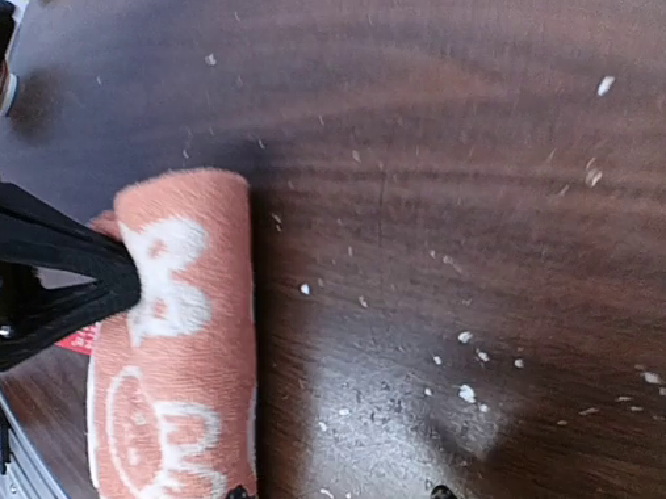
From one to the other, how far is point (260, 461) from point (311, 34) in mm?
160

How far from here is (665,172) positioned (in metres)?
0.089

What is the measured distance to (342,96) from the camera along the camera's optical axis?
144 mm

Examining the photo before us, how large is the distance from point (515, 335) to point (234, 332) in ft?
0.274

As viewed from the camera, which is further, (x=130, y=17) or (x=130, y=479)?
(x=130, y=17)

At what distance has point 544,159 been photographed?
107mm

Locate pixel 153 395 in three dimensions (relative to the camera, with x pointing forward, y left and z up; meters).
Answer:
(0.131, 0.058, -0.047)

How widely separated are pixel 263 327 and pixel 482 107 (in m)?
0.102

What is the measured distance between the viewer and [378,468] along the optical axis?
0.124 m

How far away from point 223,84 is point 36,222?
9.6 centimetres

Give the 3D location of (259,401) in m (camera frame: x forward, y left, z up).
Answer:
(0.153, 0.027, -0.054)

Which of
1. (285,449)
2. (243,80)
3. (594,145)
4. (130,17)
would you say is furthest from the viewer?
(130,17)

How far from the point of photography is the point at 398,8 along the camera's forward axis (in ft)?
0.443

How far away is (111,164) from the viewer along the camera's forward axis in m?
0.228

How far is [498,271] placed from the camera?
0.112 metres

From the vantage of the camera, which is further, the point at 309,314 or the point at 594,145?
the point at 309,314

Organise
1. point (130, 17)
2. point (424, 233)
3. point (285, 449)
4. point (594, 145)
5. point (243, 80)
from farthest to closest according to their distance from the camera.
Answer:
1. point (130, 17)
2. point (243, 80)
3. point (285, 449)
4. point (424, 233)
5. point (594, 145)

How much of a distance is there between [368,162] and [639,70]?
8.5cm

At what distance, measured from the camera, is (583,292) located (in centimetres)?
9.9

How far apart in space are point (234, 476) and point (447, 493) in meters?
0.077

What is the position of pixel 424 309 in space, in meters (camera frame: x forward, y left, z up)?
(0.122, -0.026, -0.017)

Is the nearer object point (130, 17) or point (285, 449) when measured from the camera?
point (285, 449)

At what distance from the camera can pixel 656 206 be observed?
0.294ft
